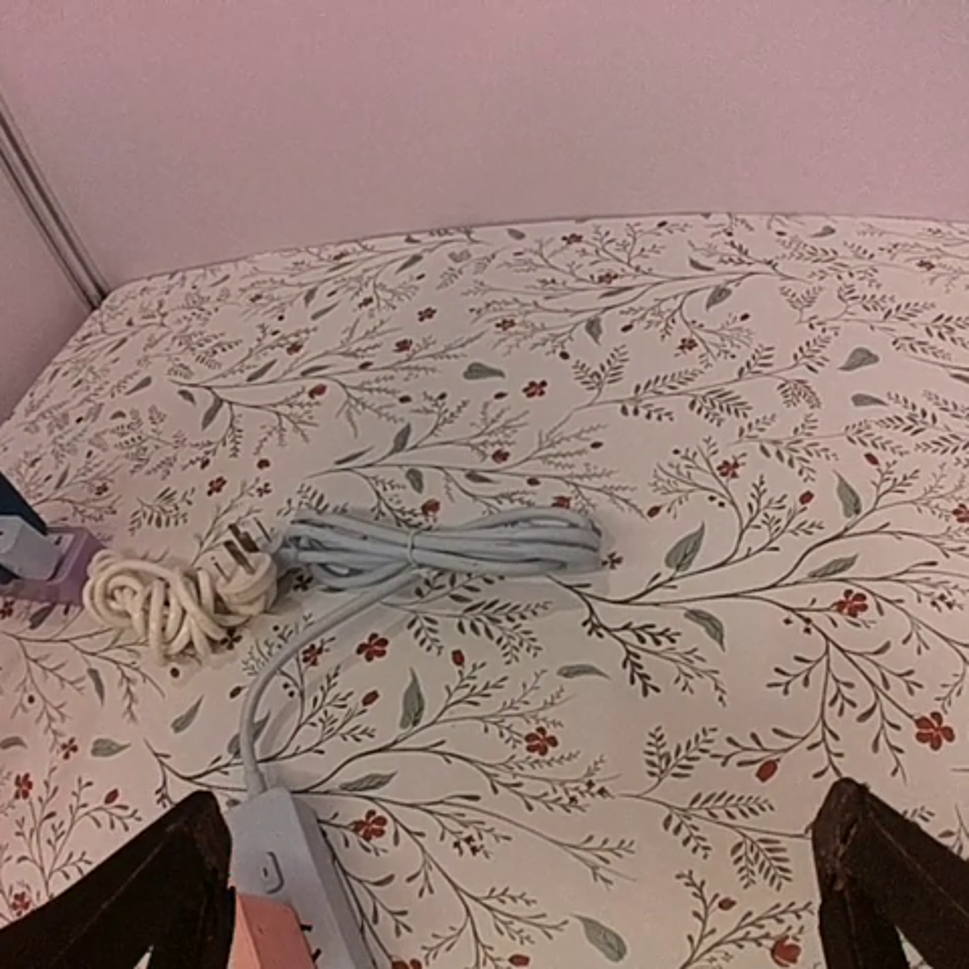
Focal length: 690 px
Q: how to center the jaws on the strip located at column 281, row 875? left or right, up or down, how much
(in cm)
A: 9.9 left and 17.0 down
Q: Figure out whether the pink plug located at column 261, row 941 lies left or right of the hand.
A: left
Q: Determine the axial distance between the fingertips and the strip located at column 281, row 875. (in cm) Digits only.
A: 9.4
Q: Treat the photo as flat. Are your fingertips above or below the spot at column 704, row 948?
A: above
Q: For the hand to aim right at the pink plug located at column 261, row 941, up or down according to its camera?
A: down
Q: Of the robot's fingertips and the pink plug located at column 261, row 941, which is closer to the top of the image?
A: the robot's fingertips
